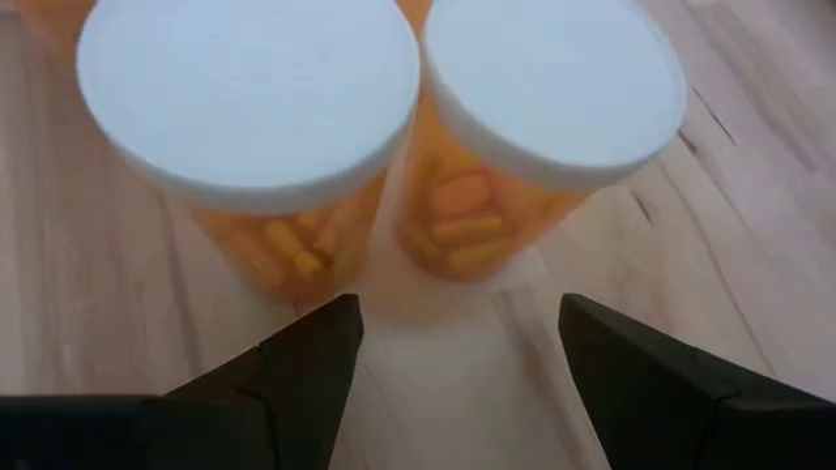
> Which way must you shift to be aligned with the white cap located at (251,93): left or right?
left
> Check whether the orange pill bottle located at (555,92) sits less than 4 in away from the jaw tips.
yes
